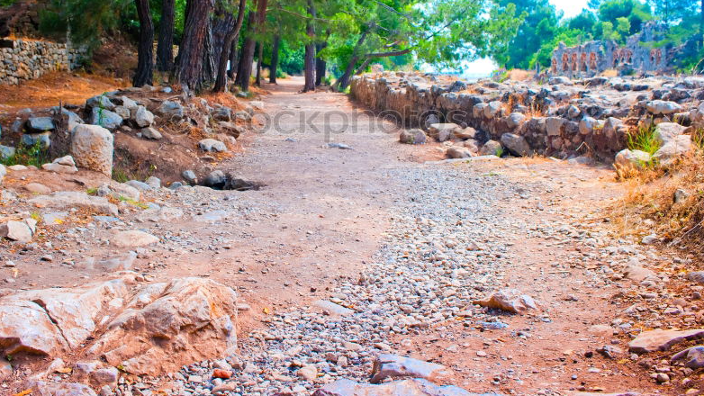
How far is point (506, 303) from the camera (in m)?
2.824
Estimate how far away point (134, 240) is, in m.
3.791
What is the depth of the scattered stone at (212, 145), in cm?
790.2
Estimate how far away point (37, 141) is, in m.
5.996
